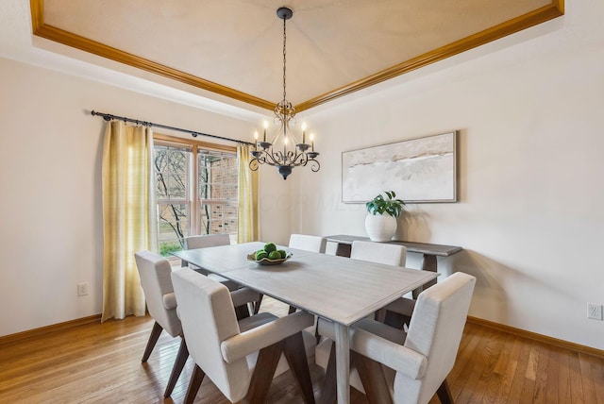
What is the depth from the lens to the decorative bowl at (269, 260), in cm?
196.6
